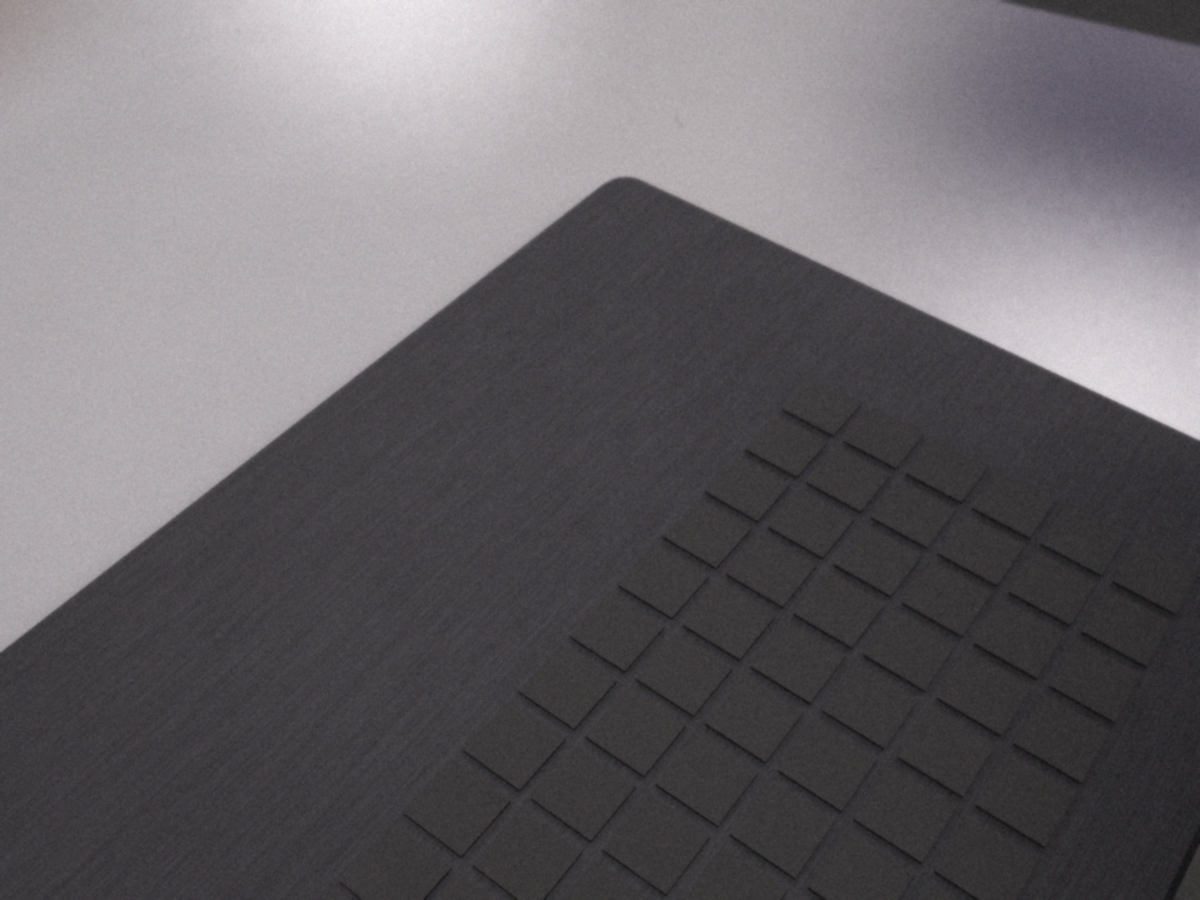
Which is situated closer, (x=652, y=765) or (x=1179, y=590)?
(x=652, y=765)

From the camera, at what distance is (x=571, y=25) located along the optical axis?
1.726 ft

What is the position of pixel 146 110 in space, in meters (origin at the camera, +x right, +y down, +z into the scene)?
(-0.160, -0.120, 0.477)

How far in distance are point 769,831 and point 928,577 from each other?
8.1 cm

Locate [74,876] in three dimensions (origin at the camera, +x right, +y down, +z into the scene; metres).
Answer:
(-0.106, 0.086, 0.272)

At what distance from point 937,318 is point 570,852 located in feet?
0.656

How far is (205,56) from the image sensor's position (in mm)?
503

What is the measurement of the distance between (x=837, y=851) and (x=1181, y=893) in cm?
6.7

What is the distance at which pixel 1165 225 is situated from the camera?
17.75 inches

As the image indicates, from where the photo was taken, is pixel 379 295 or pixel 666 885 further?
pixel 379 295

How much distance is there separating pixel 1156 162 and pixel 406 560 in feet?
1.021

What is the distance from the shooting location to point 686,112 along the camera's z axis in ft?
1.599

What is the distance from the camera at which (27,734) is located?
0.294m

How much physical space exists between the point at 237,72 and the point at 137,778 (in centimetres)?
29.7

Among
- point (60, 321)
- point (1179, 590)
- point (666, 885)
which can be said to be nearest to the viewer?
point (666, 885)

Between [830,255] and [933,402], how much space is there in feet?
0.265

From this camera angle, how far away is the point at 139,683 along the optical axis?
304mm

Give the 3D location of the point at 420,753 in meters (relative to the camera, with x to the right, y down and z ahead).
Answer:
(-0.039, 0.066, 0.294)

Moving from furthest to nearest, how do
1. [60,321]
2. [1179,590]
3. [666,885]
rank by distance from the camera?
[60,321] > [1179,590] > [666,885]

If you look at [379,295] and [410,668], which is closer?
[410,668]

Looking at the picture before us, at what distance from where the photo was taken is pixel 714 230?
1.384 ft

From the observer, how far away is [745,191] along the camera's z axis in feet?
1.497

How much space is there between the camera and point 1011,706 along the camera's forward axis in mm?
306
